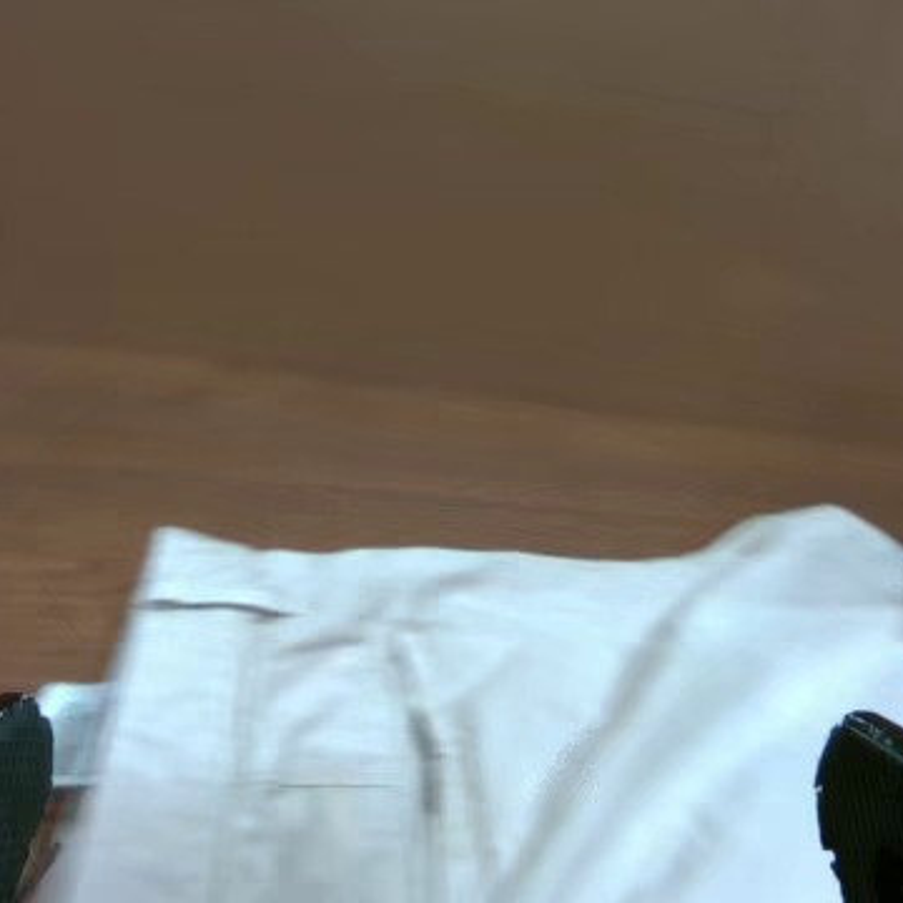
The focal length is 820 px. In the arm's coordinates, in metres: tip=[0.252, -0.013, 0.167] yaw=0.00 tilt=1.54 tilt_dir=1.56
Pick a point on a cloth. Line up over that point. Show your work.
Cloth: pixel (425, 723)
Going straight down, the gripper lands: below the picture
Error right in the picture ≈ 0.023 m
Error up in the picture ≈ 0.137 m
Picture right, in the arm's axes = (cos(yaw), sin(yaw)) = (cos(0.00), sin(0.00)) = (1.000, 0.000)
Picture up, in the arm's axes = (-sin(yaw), cos(yaw)) = (0.000, 1.000)
Move = error right · picture right + error up · picture up = 0.023 · (1.000, 0.000) + 0.137 · (0.000, 1.000) = (0.023, 0.137) m
Target = tip + move = (0.252, -0.013) + (0.023, 0.137) = (0.275, 0.124) m
Length of the move = √(0.023² + 0.137²) = 0.139 m
Lined up before moving (within 0.02 m)? 0.139 ≥ 0.02, so no
